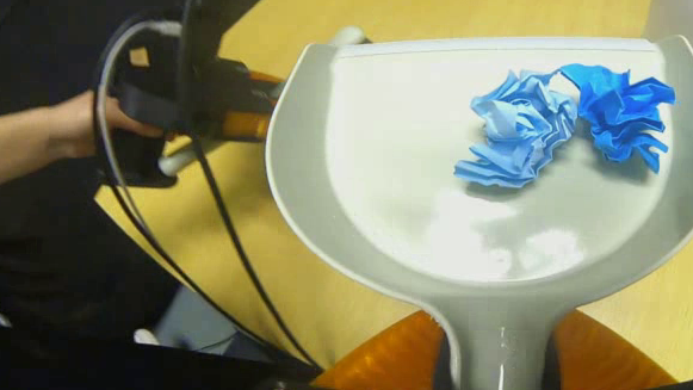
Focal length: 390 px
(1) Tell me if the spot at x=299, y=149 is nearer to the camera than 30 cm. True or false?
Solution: true
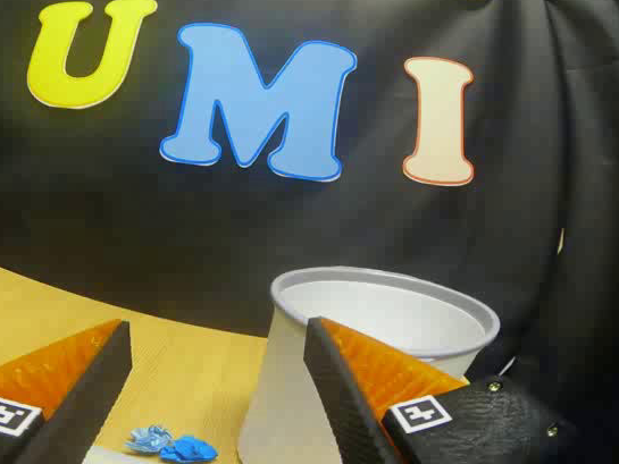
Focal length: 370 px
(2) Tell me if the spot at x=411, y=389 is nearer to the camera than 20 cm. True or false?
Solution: true
